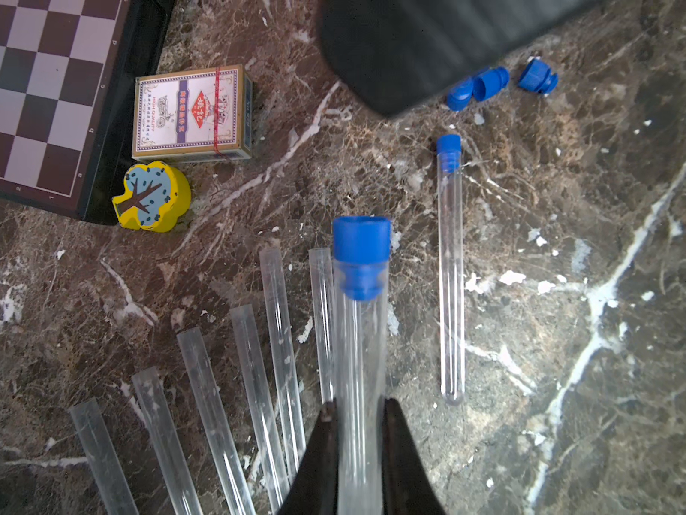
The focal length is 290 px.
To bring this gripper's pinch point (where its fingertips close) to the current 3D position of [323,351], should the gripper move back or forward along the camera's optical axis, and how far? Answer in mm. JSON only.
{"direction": "forward", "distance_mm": 108}

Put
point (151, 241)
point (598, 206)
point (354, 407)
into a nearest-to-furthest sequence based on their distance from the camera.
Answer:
point (354, 407), point (598, 206), point (151, 241)

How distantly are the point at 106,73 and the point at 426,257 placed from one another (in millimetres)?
265

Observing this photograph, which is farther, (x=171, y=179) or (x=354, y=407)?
(x=171, y=179)

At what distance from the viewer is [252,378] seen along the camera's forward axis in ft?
0.68

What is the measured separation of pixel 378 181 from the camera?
8.03 inches

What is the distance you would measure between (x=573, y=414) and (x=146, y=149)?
33.6 centimetres

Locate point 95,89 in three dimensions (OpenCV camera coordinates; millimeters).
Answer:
(-183, -117, 219)

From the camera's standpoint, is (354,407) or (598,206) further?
(598,206)

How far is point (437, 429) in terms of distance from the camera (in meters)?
0.19

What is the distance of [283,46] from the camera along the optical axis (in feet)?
0.73

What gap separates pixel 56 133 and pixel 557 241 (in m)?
0.36

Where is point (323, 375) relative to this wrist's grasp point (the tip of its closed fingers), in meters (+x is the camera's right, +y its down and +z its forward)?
(-0.017, 0.028, 0.105)

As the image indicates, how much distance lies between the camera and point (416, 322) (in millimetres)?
194

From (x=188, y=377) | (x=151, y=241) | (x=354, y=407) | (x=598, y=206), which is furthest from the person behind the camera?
(x=151, y=241)

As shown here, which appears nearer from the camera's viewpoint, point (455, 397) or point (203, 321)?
point (455, 397)

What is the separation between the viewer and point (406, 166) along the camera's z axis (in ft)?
0.66

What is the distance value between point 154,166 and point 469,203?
0.23 meters

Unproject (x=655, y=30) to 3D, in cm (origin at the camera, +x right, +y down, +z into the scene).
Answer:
(20.1, -13.7, 17.4)

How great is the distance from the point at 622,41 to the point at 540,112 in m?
0.07

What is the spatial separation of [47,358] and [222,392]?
15.9 centimetres

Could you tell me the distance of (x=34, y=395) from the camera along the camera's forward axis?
251mm

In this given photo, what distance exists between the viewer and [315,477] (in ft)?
0.22

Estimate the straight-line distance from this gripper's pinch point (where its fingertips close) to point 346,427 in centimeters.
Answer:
0.6

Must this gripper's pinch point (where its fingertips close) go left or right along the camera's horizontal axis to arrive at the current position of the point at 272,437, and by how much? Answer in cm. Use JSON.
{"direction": "left", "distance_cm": 5.3}

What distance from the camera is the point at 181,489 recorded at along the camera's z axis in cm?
22.0

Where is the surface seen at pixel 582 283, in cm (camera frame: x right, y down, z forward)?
(15.1, 1.5, 17.6)
